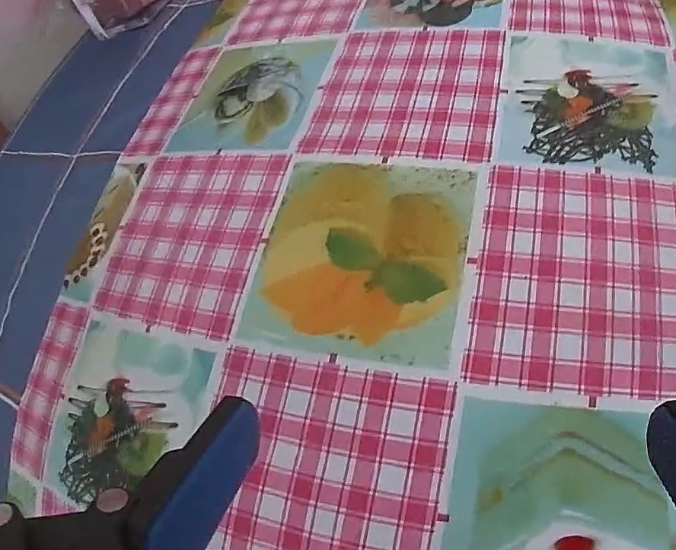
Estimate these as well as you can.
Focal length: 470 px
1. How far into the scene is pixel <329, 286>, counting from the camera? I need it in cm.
24.1 cm
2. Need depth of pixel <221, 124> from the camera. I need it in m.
0.326 m
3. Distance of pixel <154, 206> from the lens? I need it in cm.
31.0 cm
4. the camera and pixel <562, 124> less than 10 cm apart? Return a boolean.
False
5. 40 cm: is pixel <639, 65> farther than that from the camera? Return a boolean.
False
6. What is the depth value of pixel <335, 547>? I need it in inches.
7.2 in
